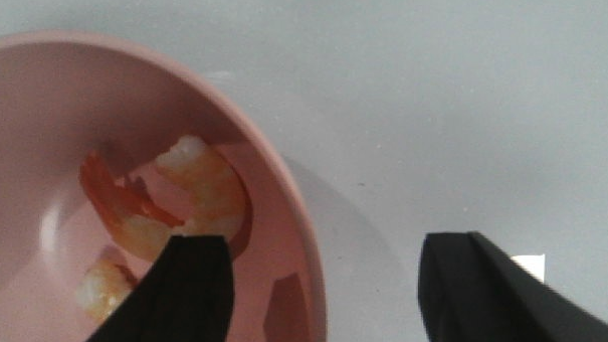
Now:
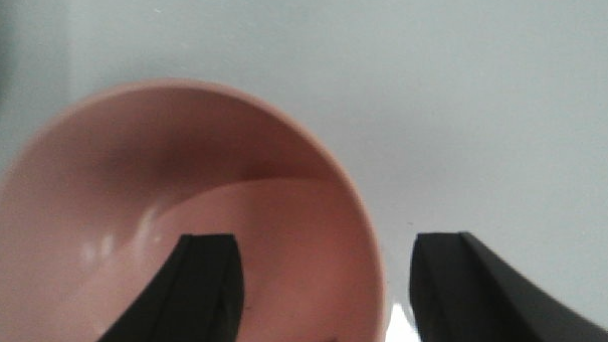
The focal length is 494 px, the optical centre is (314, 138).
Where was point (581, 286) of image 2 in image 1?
[576, 236]
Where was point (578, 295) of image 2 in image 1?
[573, 248]
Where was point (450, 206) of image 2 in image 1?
[401, 153]
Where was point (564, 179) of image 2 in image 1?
[546, 103]
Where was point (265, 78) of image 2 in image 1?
[159, 20]
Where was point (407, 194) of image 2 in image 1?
[346, 144]
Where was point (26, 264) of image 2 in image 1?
out of view
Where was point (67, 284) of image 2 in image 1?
out of view
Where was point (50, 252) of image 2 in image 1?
out of view
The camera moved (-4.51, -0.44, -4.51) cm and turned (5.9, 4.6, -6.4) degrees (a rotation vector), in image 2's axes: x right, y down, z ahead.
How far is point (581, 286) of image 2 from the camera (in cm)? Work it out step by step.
Match in image 1: (576, 236)
Lens distortion: small
With the camera's turn undone = (576, 236) rotated by (-5.9, -4.6, 6.4) degrees = (519, 312)
Parallax in x = 519 - 581 = -62 px
Pixels from centre = 519 - 314 = 205 px
Depth = (focal length × move right - pixels from centre × move ahead) / parallax = (494 × (-4.51) - 205 × (-4.51)) / (-62) = (-2227.94 - (-924.55)) / (-62) = -1303.39 / (-62) = 21.0 cm
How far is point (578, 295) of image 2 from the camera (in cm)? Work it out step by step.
Match in image 1: (573, 248)
Lens distortion: small
With the camera's turn undone = (573, 248) rotated by (-5.9, -4.6, 6.4) degrees = (515, 324)
Parallax in x = 515 - 578 = -63 px
Pixels from centre = 515 - 314 = 201 px
Depth = (focal length × move right - pixels from centre × move ahead) / parallax = (494 × (-4.51) - 201 × (-4.51)) / (-63) = (-2227.94 - (-906.51)) / (-63) = -1321.43 / (-63) = 21.0 cm
